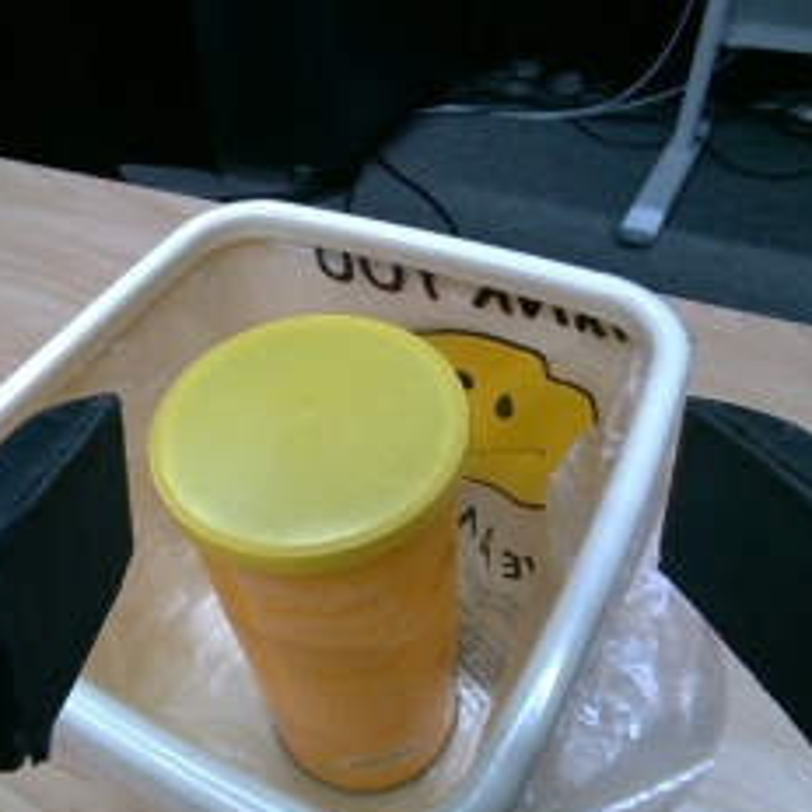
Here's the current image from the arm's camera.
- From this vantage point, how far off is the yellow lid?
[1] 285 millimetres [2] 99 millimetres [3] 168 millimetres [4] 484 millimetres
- 3
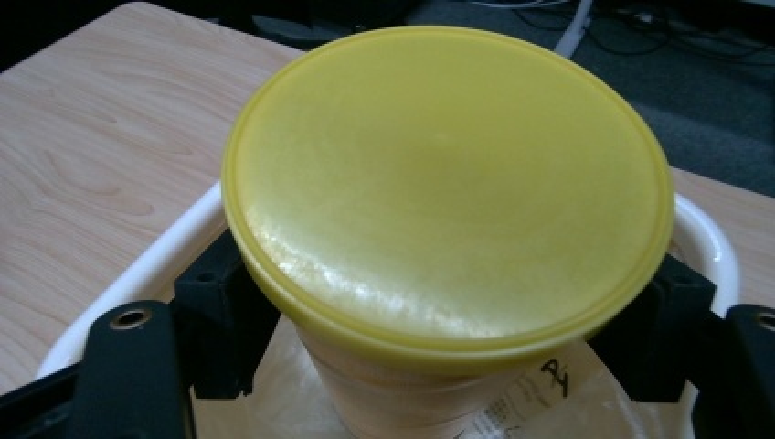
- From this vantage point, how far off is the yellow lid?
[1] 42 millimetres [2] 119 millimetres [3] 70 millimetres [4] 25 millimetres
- 3
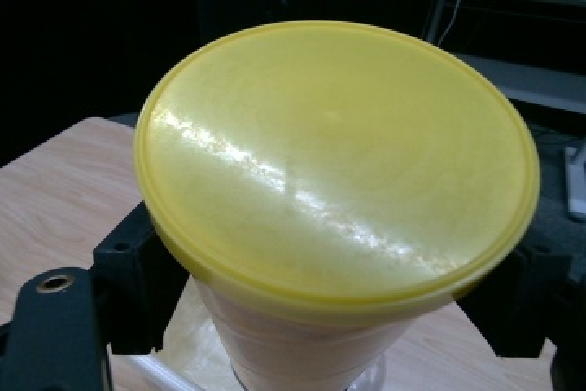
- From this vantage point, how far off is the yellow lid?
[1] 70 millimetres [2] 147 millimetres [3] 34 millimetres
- 1
